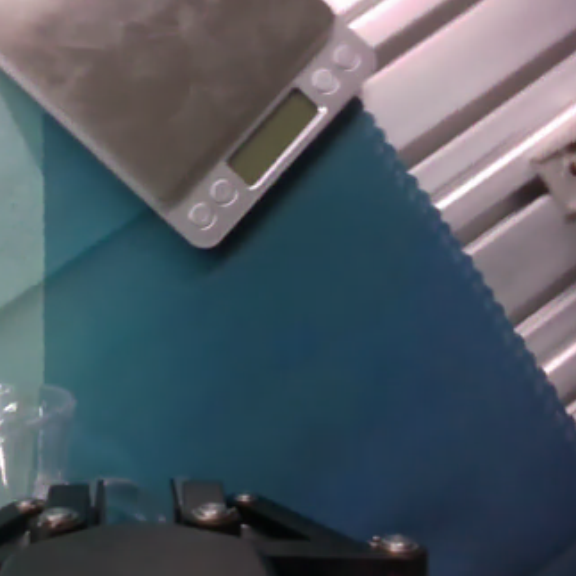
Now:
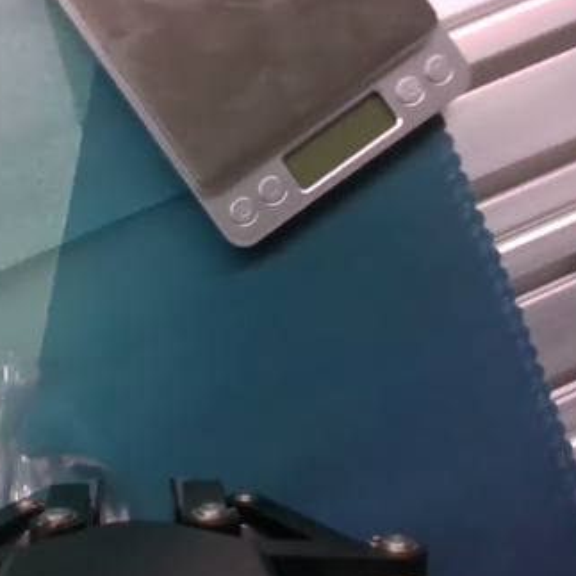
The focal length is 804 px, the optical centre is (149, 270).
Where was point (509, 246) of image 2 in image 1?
[446, 202]
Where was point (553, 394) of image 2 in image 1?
[517, 329]
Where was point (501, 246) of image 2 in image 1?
[439, 203]
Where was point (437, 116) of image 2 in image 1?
[355, 99]
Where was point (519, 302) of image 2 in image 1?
[467, 250]
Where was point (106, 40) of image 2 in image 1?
[46, 88]
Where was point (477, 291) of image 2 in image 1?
[426, 247]
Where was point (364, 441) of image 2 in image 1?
[356, 403]
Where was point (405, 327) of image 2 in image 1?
[370, 292]
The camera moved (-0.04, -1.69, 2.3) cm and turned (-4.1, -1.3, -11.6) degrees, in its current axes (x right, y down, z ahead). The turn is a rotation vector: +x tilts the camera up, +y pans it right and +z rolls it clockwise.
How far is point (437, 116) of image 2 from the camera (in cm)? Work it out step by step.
In image 1: (355, 99)
Lens distortion: small
Without the rotation = (355, 99) rotated by (4.1, 1.3, 11.6) degrees = (415, 85)
Shift in y = 85 − 116 = -31 px
Pixels from centre = 85 − 270 = -185 px
Depth = (focal length × move down − pixels from centre × move ahead) / shift = (804 × (-1.69) − (-185) × 2.3) / (-31) = (-1358.76 − (-425.5)) / (-31) = -933.26 / (-31) = 30.1 cm
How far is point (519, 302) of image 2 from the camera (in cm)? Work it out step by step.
In image 1: (467, 250)
Lens distortion: small
Without the rotation = (467, 250) rotated by (4.1, 1.3, 11.6) degrees = (492, 259)
Shift in y = 259 − 302 = -43 px
Pixels from centre = 259 − 270 = -11 px
Depth = (focal length × move down − pixels from centre × move ahead) / shift = (804 × (-1.69) − (-11) × 2.3) / (-43) = (-1358.76 − (-25.3)) / (-43) = -1333.46 / (-43) = 31.0 cm
